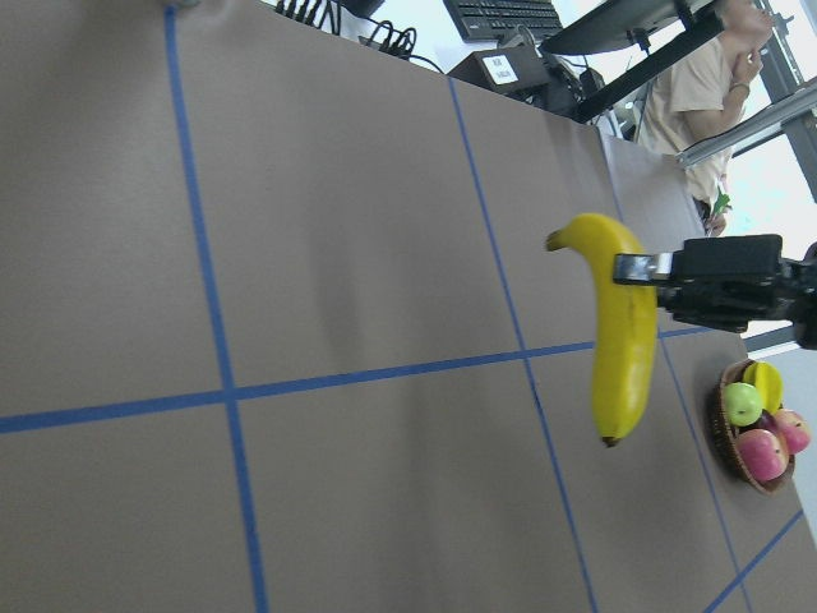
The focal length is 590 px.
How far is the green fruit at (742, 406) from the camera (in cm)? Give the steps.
Physical span ~ 6.7 cm
Edge pixels: (742, 383), (742, 425)
Span in pixels = 425 - 383 = 42 px
Distance = focal length * physical span / span in pixels = 590 * 6.7 / 42 = 94.1 cm
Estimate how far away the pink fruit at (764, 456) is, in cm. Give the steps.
Physical span ~ 7.6 cm
Edge pixels: (752, 431), (774, 477)
Span in pixels = sqrt((774 - 752)**2 + (477 - 431)**2) = 51 px
Distance = focal length * physical span / span in pixels = 590 * 7.6 / 51 = 87.9 cm
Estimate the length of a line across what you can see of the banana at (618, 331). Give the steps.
Physical span ~ 19.8 cm
Edge pixels: (585, 214), (642, 417)
Span in pixels = sqrt((642 - 585)**2 + (417 - 214)**2) = 211 px
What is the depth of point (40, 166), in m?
0.41
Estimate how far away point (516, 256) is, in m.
0.75
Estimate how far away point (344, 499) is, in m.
0.48
